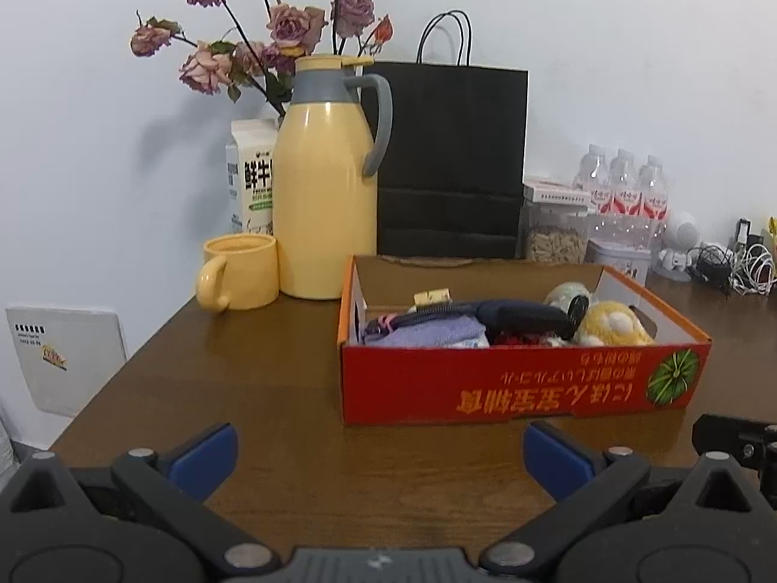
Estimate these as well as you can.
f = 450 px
The real-world width of the yellow thermos jug is close to five inches.
Ranking the brown wooden table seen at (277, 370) and the black paper bag by depth, the farther comes out as the black paper bag.
From the viewpoint of this photo, the milk carton is twenty-four inches away.
Measured from the camera, the yellow mug is twenty-one inches away.
Between the folded purple cloth and the red cardboard box, the lens is nearest to the red cardboard box.
